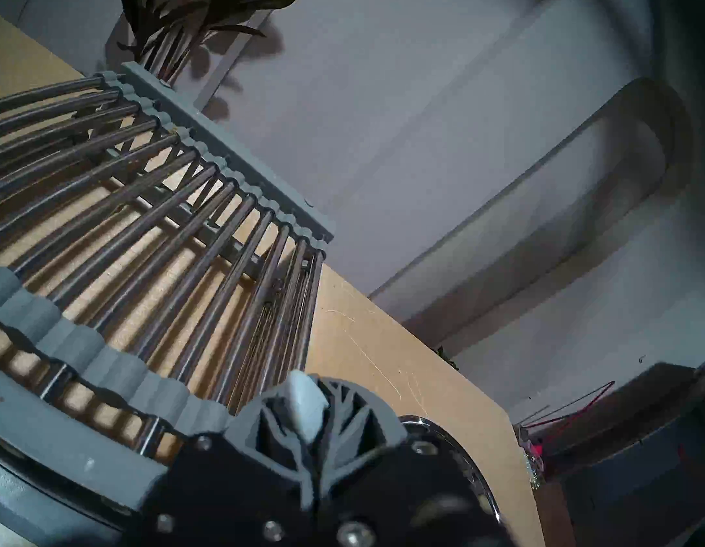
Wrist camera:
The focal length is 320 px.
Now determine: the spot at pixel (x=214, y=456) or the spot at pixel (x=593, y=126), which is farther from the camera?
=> The spot at pixel (x=593, y=126).
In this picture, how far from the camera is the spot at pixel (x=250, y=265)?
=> 27.4cm.
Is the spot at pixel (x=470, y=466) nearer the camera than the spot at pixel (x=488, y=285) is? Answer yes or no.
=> Yes.
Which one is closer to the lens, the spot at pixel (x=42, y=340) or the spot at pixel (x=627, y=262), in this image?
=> The spot at pixel (x=42, y=340).
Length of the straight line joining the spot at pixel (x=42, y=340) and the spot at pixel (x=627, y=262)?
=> 239.1cm.
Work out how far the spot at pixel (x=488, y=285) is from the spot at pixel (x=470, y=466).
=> 190.4cm.
